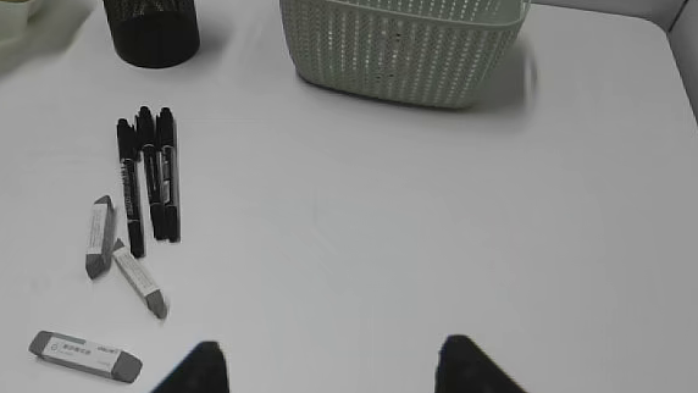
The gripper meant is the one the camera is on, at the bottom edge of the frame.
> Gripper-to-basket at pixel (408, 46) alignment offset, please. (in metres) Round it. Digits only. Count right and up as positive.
[0.06, 0.03]
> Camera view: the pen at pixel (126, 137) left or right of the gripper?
left
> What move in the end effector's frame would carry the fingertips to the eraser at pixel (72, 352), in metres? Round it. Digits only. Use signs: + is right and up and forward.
[-0.15, -0.12, 0.20]
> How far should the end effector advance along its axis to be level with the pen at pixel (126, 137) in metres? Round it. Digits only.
0.36
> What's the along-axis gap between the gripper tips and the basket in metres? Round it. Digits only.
0.39
